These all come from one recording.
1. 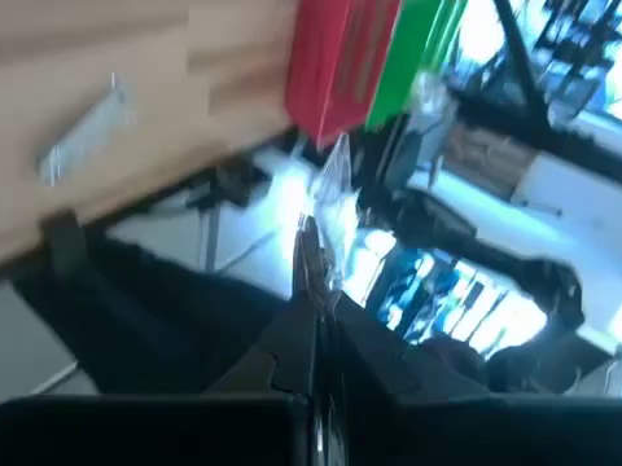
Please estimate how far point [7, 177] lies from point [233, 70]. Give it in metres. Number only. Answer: 0.203
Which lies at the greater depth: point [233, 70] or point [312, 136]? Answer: point [312, 136]
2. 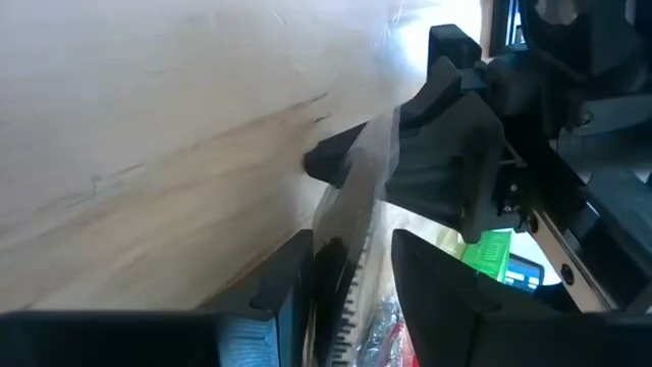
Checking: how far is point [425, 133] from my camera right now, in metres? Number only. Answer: 0.136
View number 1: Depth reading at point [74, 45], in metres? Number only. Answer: 0.241
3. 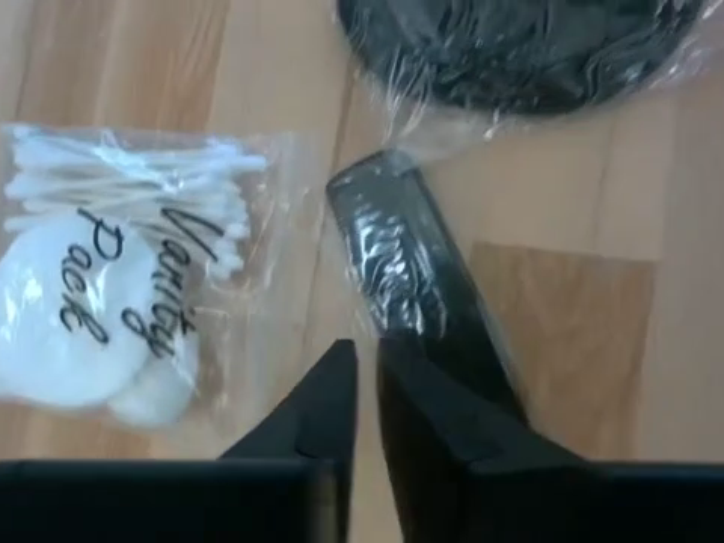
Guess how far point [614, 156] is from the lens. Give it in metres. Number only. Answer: 0.134
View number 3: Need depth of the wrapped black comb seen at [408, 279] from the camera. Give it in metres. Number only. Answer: 0.138
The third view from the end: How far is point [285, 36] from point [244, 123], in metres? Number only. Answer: 0.092
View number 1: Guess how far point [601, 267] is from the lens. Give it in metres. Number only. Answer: 4.140
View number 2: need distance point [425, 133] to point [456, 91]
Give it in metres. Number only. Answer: 0.027
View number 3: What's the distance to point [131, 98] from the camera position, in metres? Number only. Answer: 0.161
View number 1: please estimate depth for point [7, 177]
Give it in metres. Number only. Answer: 0.247
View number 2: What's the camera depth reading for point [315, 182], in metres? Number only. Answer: 0.159
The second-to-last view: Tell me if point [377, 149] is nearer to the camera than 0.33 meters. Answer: Yes.
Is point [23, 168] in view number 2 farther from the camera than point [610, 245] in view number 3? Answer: No.
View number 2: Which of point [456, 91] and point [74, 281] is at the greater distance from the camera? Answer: point [456, 91]
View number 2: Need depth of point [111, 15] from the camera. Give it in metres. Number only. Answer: 0.078
